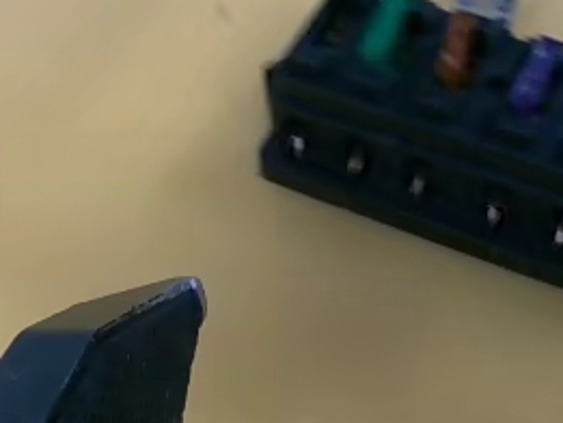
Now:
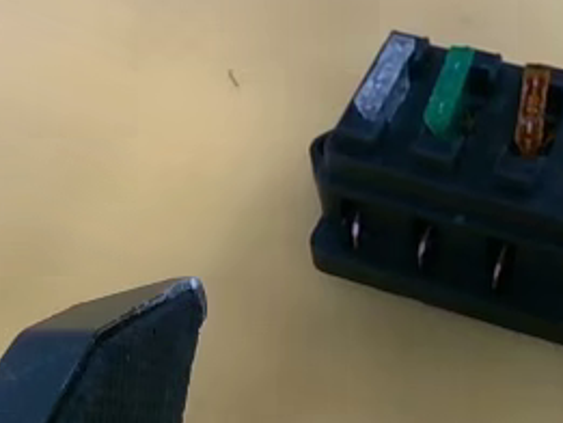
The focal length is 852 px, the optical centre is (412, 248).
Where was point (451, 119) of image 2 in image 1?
[387, 53]
